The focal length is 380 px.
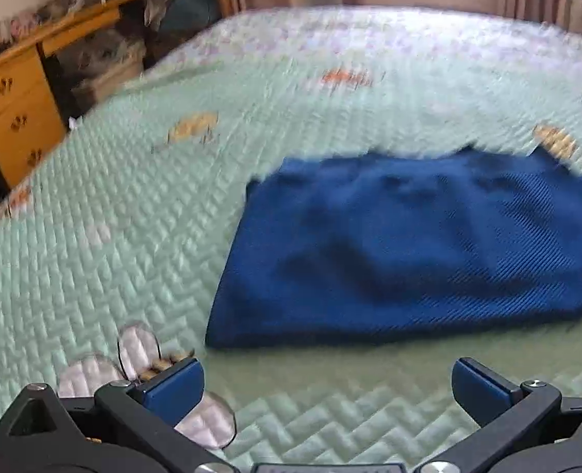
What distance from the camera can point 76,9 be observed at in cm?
150.0

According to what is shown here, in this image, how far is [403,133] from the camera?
524mm

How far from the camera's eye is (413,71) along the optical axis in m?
0.734

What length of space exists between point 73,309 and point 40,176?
37.3 centimetres

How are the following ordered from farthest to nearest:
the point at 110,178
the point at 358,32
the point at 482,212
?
the point at 358,32
the point at 110,178
the point at 482,212

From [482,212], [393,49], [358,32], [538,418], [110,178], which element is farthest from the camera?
[358,32]

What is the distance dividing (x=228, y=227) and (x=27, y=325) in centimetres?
25.2

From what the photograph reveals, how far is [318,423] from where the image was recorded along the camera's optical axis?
0.791 feet

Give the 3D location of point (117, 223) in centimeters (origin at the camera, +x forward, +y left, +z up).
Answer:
(44.9, 21.6, 1.9)

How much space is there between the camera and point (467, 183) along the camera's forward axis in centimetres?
38.8

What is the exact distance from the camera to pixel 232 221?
1.377ft

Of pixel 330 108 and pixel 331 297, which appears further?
pixel 330 108

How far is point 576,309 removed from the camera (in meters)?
0.261

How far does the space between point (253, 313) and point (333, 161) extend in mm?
231

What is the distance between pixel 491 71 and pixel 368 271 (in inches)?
27.24

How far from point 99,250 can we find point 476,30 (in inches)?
50.84

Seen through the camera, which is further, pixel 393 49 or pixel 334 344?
pixel 393 49

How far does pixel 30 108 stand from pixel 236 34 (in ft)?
2.650

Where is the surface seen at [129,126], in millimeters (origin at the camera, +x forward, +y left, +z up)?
(669, 308, 212)

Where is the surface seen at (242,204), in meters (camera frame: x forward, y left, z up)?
(0.442, 0.056, 0.037)

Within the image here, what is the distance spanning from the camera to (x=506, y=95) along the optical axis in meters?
0.625

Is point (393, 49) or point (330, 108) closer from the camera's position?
point (330, 108)

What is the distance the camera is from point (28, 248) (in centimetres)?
44.2
